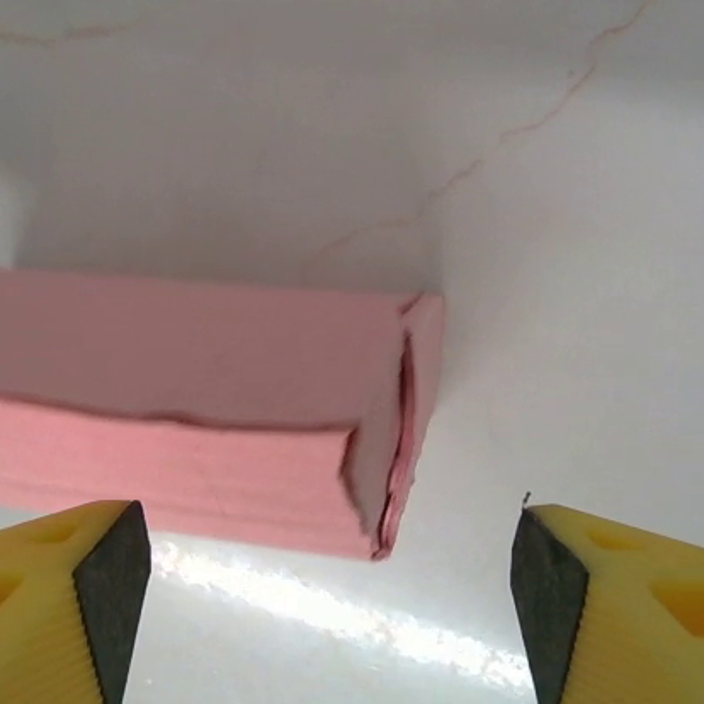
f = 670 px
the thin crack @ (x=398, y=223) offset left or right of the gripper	2.2 cm right
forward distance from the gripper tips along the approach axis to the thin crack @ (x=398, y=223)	13.1 cm
